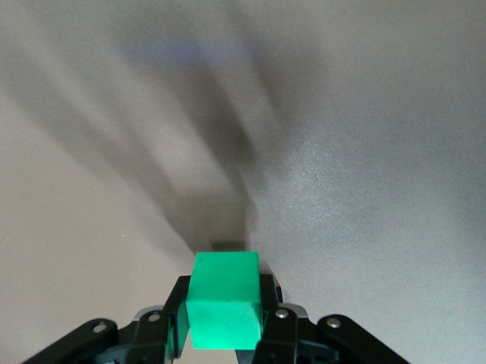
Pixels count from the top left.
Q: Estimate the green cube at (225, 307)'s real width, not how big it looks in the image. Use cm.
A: Approximately 3.5 cm.
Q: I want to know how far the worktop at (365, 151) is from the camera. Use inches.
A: Approximately 6.0 in.
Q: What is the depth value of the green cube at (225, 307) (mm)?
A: Approximately 138 mm.
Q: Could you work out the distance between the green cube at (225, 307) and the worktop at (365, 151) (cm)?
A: Approximately 10.5 cm.
